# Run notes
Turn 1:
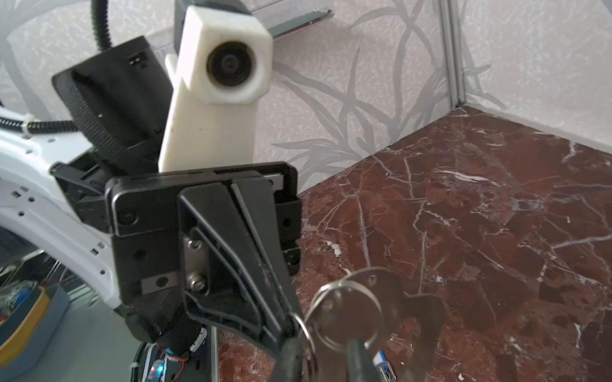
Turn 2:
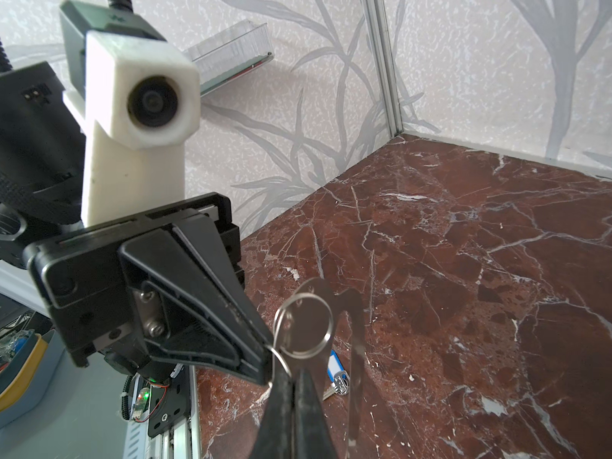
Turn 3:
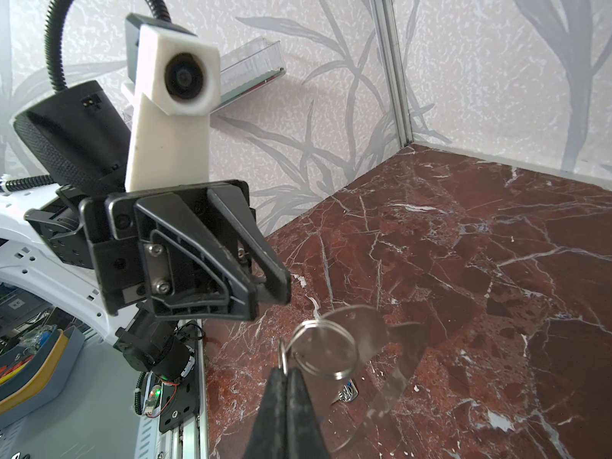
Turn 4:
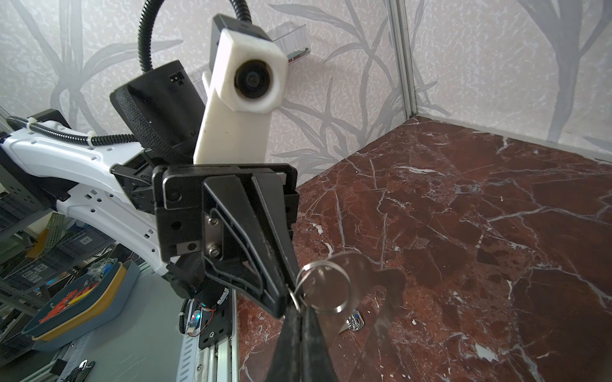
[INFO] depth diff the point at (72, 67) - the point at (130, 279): -17.7 cm
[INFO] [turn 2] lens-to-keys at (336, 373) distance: 35.2 cm
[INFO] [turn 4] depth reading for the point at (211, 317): 45.9 cm
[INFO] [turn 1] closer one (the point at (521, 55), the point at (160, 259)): the point at (160, 259)
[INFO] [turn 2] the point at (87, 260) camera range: 10.4 cm
